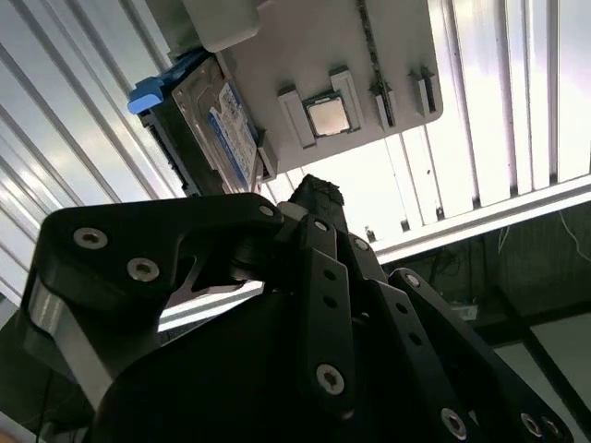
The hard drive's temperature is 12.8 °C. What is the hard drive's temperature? 12.8 °C
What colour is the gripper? Black
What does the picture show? A black robotic gripper in front of a light grey board holding a hard drive with a blue-ended caddy, a square silver chip and a memory stick, with ribbed metallic panels behind.
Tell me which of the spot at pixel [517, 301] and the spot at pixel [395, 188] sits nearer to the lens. The spot at pixel [395, 188].
